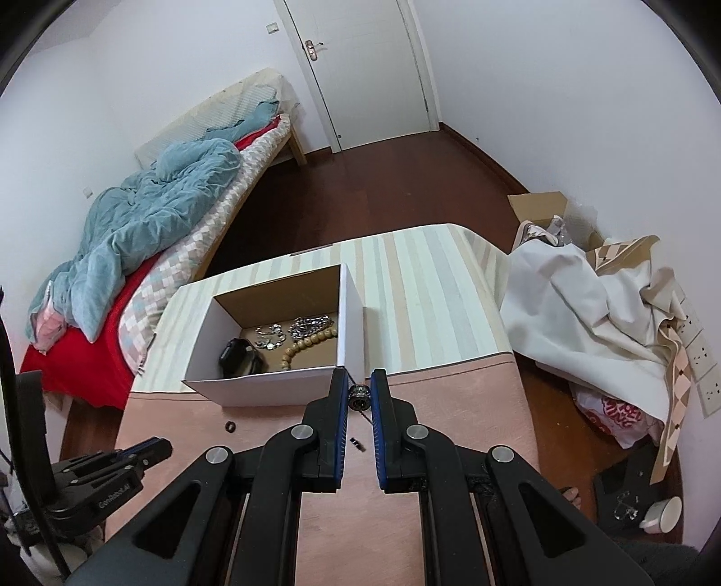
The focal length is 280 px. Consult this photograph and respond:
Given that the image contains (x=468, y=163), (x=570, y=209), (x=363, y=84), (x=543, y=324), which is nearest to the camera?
(x=543, y=324)

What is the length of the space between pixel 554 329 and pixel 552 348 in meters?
0.05

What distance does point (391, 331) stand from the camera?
0.30 meters

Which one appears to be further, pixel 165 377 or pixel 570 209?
pixel 570 209

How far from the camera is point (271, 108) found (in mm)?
1565

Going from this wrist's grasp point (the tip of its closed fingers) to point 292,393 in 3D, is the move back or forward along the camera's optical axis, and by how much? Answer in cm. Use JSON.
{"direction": "forward", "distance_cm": 11.8}

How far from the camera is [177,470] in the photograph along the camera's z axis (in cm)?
24.5

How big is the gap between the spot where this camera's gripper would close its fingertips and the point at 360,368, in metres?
0.13

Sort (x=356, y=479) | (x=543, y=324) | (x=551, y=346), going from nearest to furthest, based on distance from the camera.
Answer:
1. (x=356, y=479)
2. (x=551, y=346)
3. (x=543, y=324)

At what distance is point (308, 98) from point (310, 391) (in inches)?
90.04

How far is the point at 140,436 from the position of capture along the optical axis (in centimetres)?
28.8

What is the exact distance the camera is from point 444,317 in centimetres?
29.4

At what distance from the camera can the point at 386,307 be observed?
1.067ft

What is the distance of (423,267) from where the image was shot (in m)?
0.35

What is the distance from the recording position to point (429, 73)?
1552 mm

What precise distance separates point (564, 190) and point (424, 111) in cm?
164.3

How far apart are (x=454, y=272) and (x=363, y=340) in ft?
0.47

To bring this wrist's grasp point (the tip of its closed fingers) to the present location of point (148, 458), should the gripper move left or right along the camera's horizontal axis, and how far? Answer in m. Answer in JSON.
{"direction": "left", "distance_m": 0.177}

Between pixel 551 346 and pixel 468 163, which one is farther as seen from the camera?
pixel 468 163

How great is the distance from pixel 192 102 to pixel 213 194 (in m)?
1.78

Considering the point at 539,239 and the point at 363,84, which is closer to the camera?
the point at 539,239

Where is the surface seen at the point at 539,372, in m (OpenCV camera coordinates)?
(0.483, 0.175, 0.616)

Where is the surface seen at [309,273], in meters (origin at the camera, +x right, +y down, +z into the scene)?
(-0.052, -0.035, 0.292)

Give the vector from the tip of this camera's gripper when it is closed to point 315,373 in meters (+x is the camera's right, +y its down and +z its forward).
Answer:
(-0.035, 0.016, 0.084)

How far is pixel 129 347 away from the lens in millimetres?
435

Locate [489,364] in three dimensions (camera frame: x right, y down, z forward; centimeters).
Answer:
(12.6, 5.6, 24.4)

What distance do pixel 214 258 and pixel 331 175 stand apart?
0.97m
